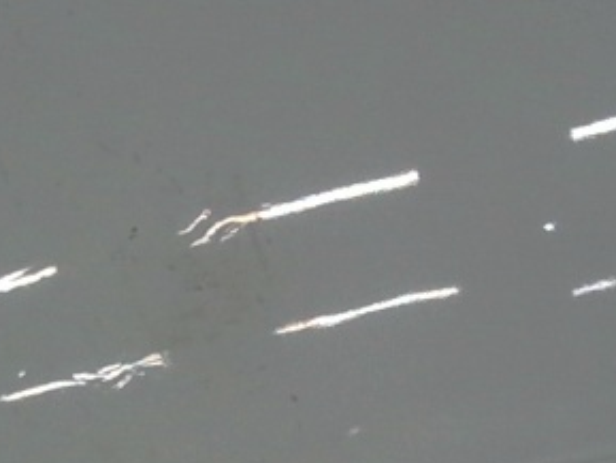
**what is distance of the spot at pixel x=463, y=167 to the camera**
The camera is 48.6 centimetres from the spot at pixel x=463, y=167.

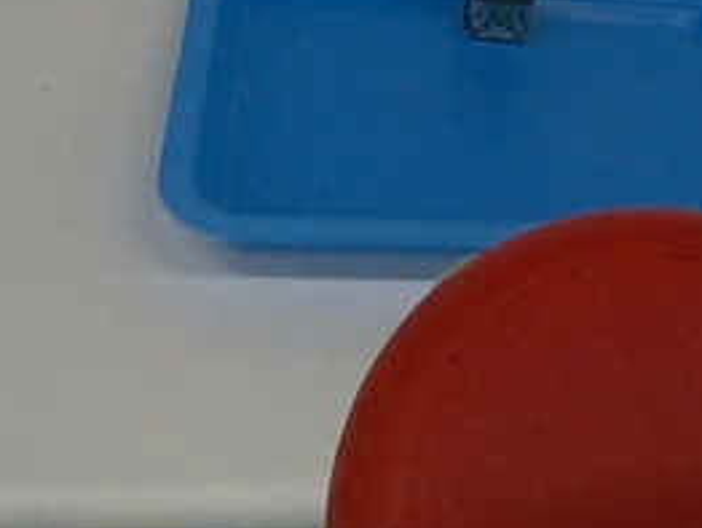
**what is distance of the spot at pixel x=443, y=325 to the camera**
The camera is 7.1 centimetres from the spot at pixel x=443, y=325.

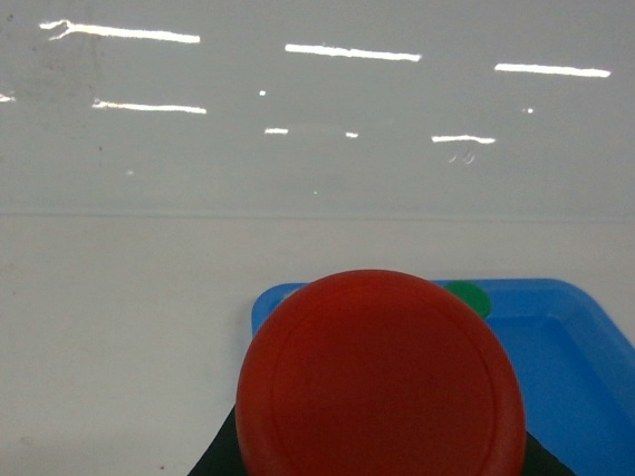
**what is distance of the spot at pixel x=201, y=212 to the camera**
The camera is 51.2 centimetres from the spot at pixel x=201, y=212.

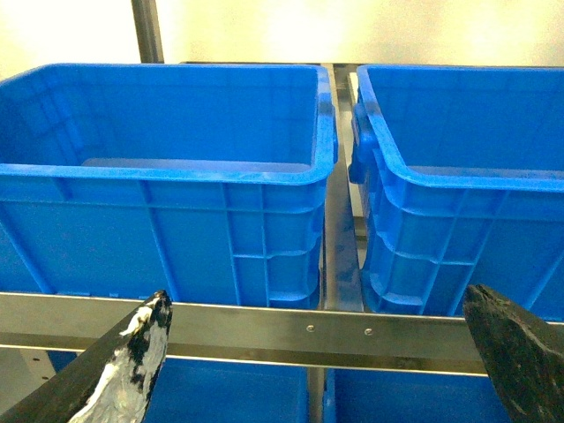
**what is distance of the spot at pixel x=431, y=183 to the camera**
The camera is 24.0 centimetres from the spot at pixel x=431, y=183.

